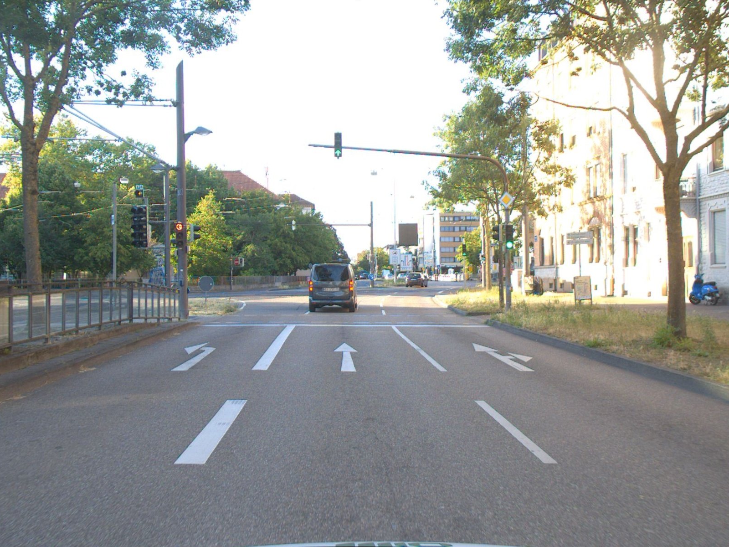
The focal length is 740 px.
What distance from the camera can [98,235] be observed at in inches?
2628

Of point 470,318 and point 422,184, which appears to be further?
point 422,184

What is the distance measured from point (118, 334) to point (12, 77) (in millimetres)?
5265

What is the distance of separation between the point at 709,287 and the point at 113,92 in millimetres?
22724

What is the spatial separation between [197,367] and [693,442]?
26.0 ft

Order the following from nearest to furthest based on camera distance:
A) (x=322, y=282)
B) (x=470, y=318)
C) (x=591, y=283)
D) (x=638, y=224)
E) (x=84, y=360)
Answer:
(x=84, y=360), (x=470, y=318), (x=322, y=282), (x=638, y=224), (x=591, y=283)

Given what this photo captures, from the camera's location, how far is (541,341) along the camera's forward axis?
17612mm

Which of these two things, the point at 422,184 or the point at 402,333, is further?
the point at 422,184

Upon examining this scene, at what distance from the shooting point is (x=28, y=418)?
8.06m

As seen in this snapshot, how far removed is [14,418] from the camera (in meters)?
7.94

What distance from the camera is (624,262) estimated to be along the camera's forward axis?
1516 inches

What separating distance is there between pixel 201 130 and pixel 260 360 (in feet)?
45.8

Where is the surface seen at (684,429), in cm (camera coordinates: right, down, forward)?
(324, 150, 750)

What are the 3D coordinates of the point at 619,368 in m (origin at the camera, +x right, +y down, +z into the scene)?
(4.36, 1.54, 12.64)

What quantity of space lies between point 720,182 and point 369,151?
14.1 meters

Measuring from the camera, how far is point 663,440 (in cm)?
699

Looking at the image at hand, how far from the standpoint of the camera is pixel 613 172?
39.4 m

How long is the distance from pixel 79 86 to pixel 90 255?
167ft

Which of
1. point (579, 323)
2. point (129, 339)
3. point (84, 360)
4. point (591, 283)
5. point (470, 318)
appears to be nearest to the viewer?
point (84, 360)

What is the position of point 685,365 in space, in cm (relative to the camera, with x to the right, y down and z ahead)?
(496, 136, 1144)

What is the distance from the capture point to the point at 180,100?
82.3 ft

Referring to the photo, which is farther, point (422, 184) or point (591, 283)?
point (591, 283)

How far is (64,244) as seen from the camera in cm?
6452
